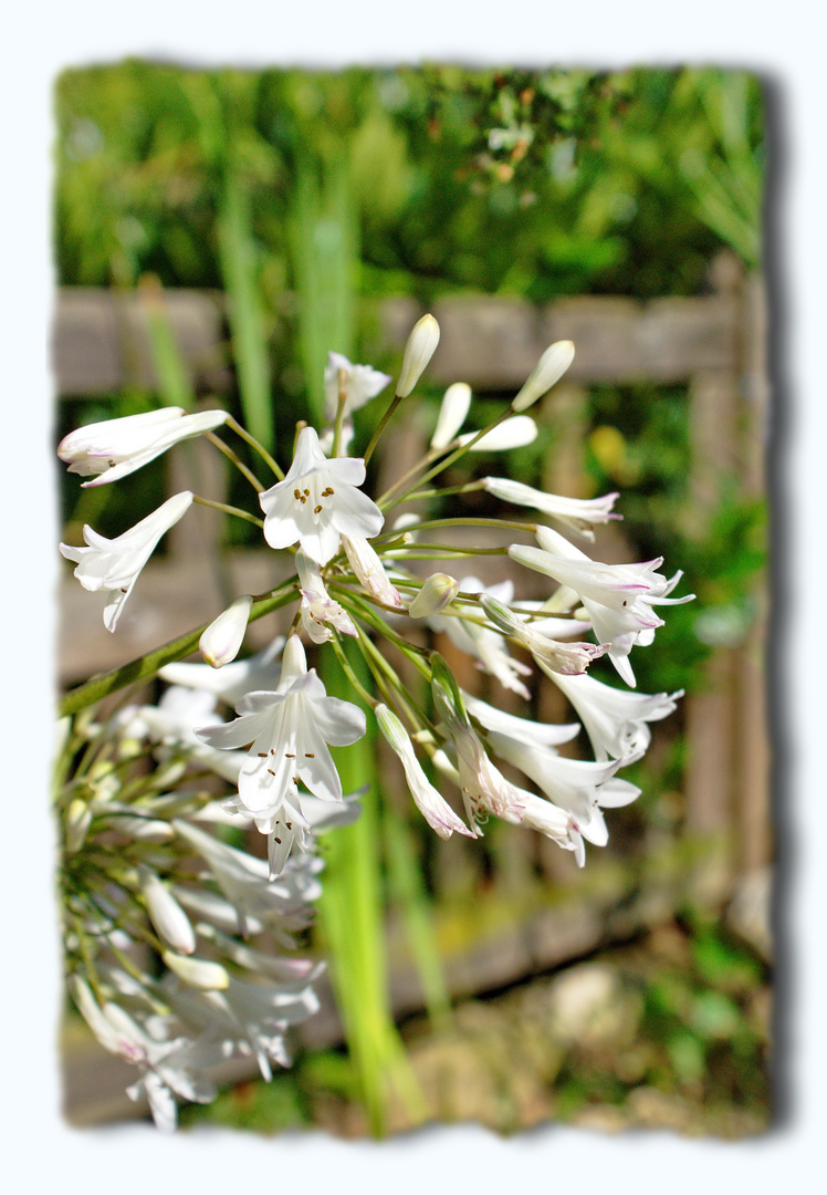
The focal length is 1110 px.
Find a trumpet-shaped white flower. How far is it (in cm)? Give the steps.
Position in the image: (286, 749)
Endpoints: (272, 874), (299, 640)
Apparent size = sqrt((299 - 272)**2 + (874 - 640)**2) = 236 px
Physical size ~ 5.9 cm
Distance = focal length * physical size / apparent size = 1110 * 5.9 / 236 = 27.8 cm
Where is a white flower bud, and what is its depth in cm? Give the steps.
Position in the image: (166, 912)
Endpoints: (138, 864), (190, 954)
Apparent size = sqrt((190 - 138)**2 + (954 - 864)**2) = 104 px
Physical size ~ 3.0 cm
Distance = focal length * physical size / apparent size = 1110 * 3.0 / 104 = 32.0 cm
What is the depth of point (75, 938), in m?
0.351
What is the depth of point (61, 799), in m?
0.342
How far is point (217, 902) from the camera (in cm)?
35.3
